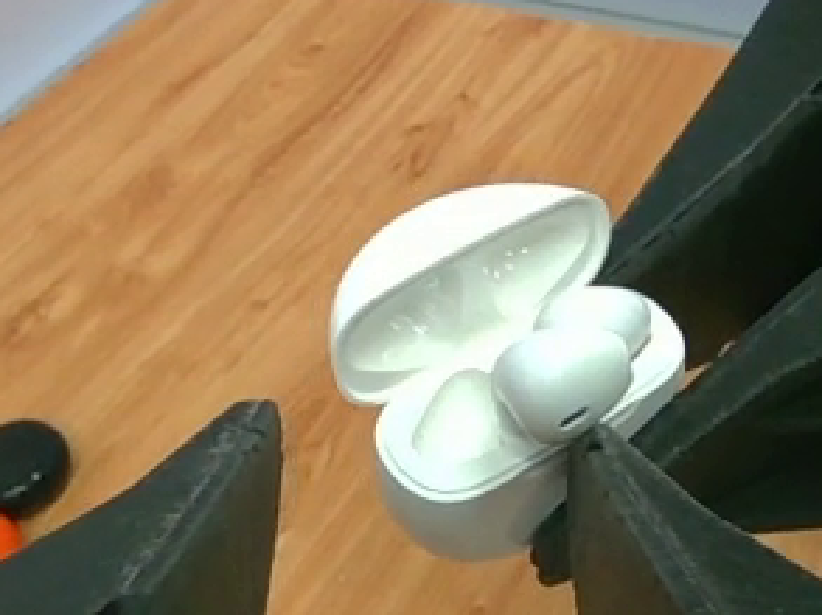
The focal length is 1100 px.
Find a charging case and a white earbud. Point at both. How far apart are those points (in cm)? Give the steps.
Charging case: at (450, 282), depth ~ 15.0 cm
White earbud: at (562, 374), depth ~ 14.4 cm
Difference across the image ~ 1.9 cm
Depth difference = 15.0 - 14.4 = 0.6 cm
Total distance = sqrt(difference across the image**2 + depth difference**2) = sqrt(1.9**2 + 0.6**2) = 2.0 cm
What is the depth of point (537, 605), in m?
0.42
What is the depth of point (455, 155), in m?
0.63
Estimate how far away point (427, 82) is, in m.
0.69
